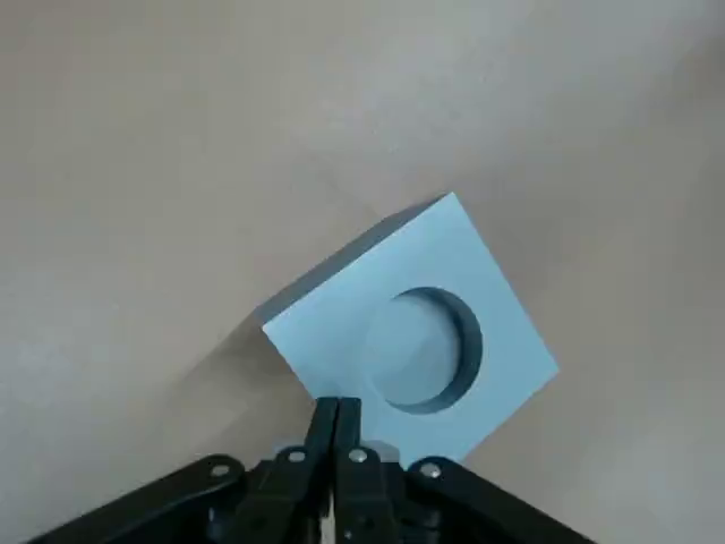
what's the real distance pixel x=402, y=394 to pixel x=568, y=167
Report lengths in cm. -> approximately 19.2 centimeters
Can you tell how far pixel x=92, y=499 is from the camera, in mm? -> approximately 210 millimeters
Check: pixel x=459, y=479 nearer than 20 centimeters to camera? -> yes
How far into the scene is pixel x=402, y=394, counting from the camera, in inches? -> approximately 7.1 inches
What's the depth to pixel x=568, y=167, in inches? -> approximately 11.0 inches
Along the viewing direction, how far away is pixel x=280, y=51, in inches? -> approximately 9.1 inches
